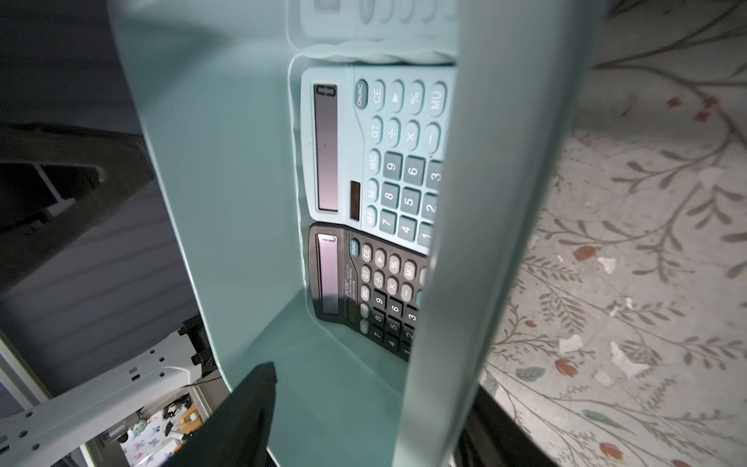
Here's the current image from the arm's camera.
Q1. Before approaching the light-blue calculator near (x=383, y=150), how far must I move horizontally and vertically to be lined up in inches?
A1. Right 0.5 inches; up 2.0 inches

Q2. How far must I translate sideways so my jaws align with the black calculator near (x=372, y=283) in inches?
A2. Right 0.3 inches

Q3. Find the depth of the black calculator near (x=372, y=283). (Unit: inches)
A3. 9.3 inches

